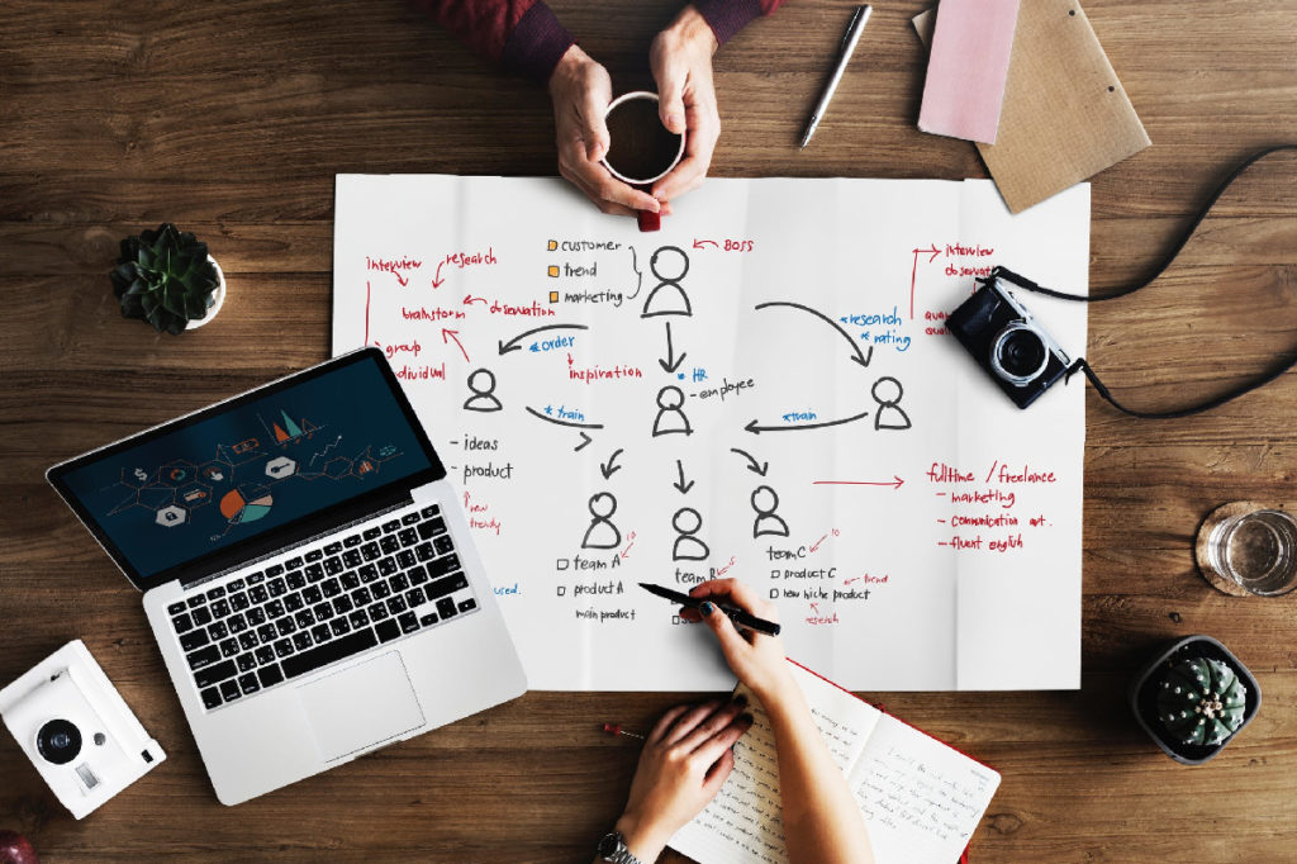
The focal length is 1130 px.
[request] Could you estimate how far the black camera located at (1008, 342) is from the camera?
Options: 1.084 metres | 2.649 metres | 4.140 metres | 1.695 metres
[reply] 1.084 metres
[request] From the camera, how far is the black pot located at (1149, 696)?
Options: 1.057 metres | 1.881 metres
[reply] 1.057 metres
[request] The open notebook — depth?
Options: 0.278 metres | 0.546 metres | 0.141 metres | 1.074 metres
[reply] 1.074 metres
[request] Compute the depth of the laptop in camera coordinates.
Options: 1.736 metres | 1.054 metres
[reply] 1.054 metres
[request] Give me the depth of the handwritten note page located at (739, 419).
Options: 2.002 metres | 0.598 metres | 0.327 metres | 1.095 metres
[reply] 1.095 metres
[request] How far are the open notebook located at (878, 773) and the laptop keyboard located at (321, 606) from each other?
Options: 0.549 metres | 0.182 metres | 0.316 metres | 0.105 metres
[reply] 0.549 metres
